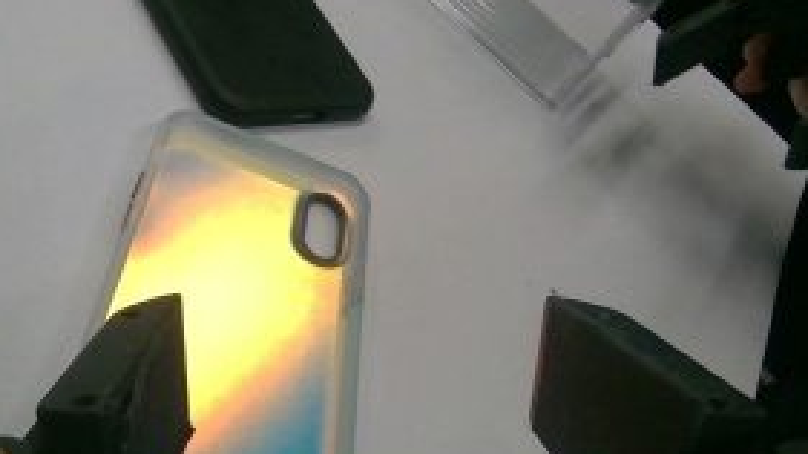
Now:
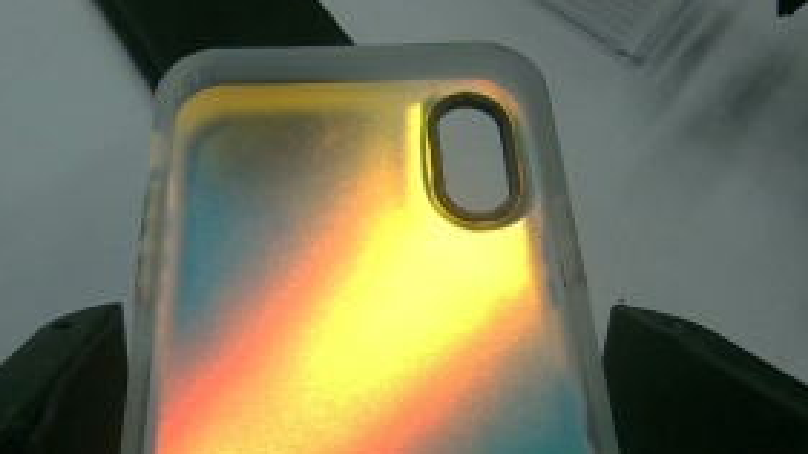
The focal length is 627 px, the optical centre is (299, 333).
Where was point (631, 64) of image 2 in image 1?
[547, 107]
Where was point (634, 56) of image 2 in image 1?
[549, 100]
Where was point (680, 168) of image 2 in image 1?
[578, 189]
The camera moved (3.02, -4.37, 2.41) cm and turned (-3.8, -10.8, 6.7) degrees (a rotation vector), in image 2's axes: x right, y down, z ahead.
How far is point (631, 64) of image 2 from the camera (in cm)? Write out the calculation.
Match in image 1: (547, 107)
Lens distortion: small
Without the rotation = (547, 107) rotated by (3.8, 10.8, -6.7) degrees = (671, -5)
Disparity in y = -5 - 64 = -69 px
Pixels from centre = -5 - 333 = -338 px
Depth = (focal length * move down - pixels from centre * move ahead) / disparity = (627 * (-4.37) - (-338) * 2.41) / (-69) = (-2739.99 - (-814.58)) / (-69) = -1925.41 / (-69) = 27.9 cm
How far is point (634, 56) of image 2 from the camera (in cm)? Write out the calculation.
Match in image 1: (549, 100)
Lens distortion: small
Without the rotation = (549, 100) rotated by (3.8, 10.8, -6.7) degrees = (673, -14)
Disparity in y = -14 - 56 = -70 px
Pixels from centre = -14 - 333 = -347 px
Depth = (focal length * move down - pixels from centre * move ahead) / disparity = (627 * (-4.37) - (-347) * 2.41) / (-70) = (-2739.99 - (-836.27)) / (-70) = -1903.72 / (-70) = 27.2 cm
